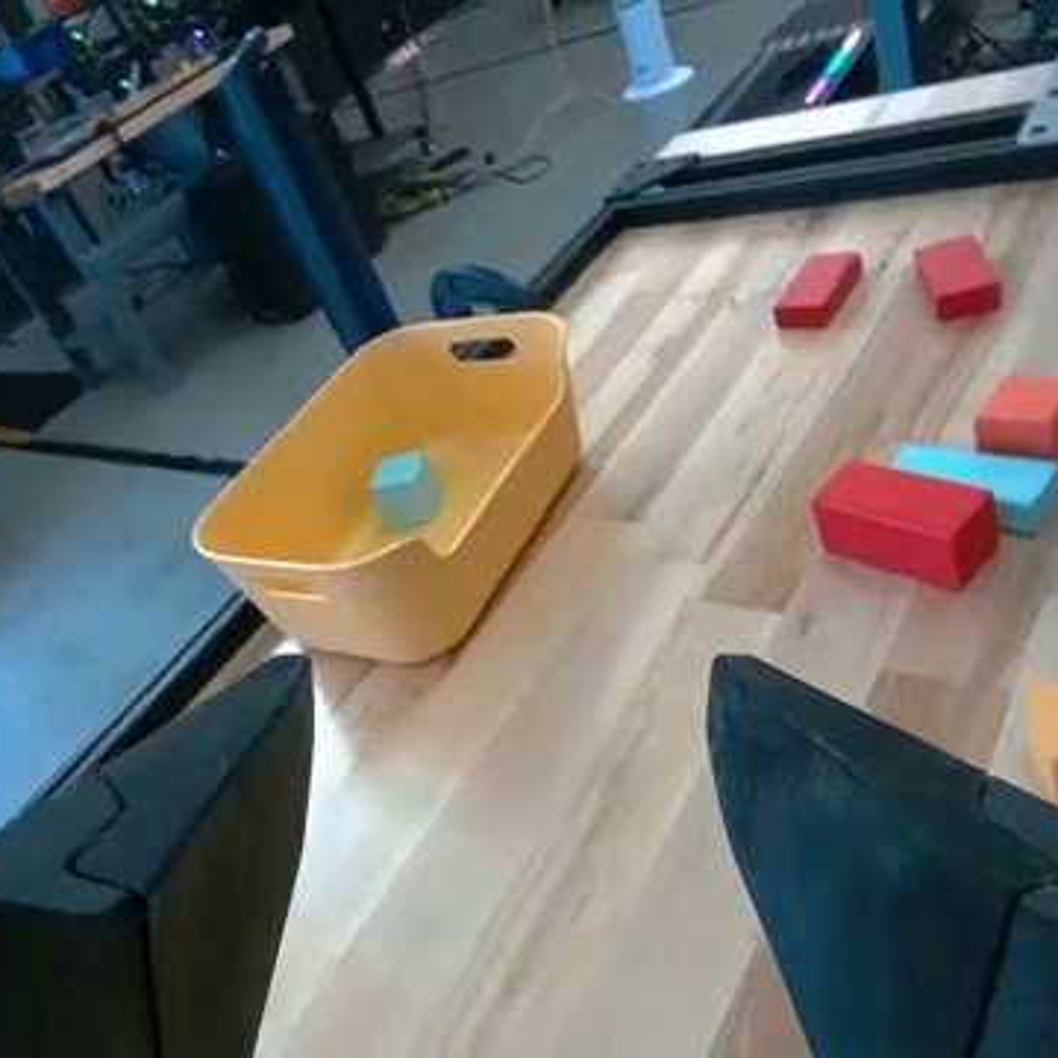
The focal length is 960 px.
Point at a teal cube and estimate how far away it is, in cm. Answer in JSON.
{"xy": [407, 489], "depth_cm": 53.6}
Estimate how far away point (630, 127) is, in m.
3.657
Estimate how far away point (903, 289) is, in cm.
53.6
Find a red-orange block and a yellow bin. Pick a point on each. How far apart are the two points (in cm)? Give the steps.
Red-orange block: at (1033, 409), depth ≈ 37.9 cm
Yellow bin: at (374, 592), depth ≈ 41.8 cm
Offset in the image plane ≈ 27.7 cm
Depth offset = 41.8 − 37.9 = 3.9 cm
Distance = √(offset in the image plane² + depth offset²) = √(27.7² + 3.9²) = 28.0 cm
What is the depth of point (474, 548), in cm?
44.8
